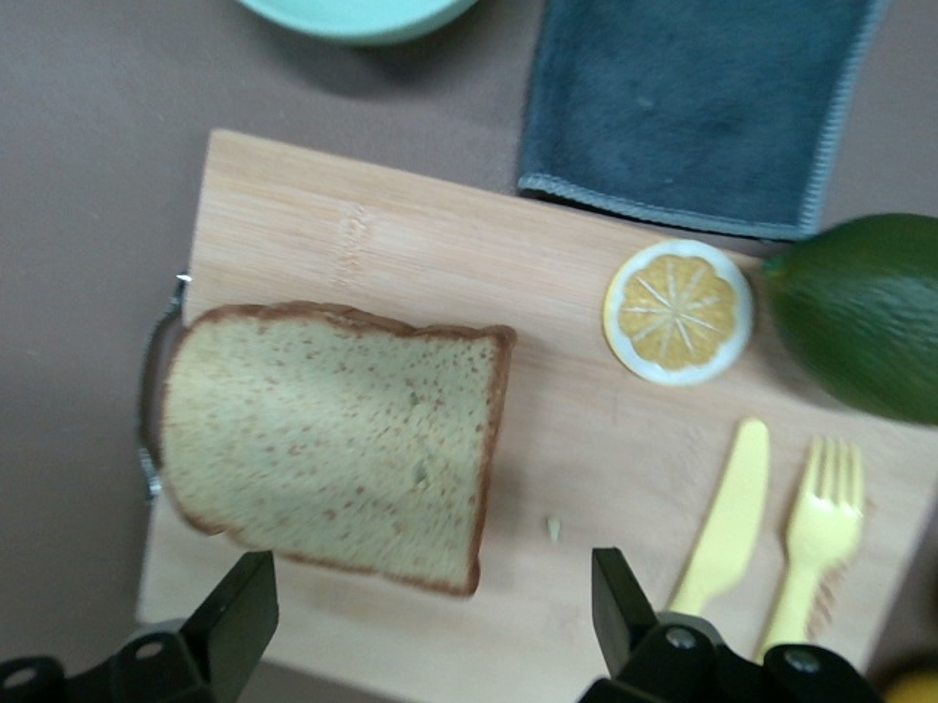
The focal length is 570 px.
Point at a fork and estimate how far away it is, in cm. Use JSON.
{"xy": [817, 535], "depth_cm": 23.4}
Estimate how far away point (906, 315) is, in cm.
16.9
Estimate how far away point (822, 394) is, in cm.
23.0
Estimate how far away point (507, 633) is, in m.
0.26
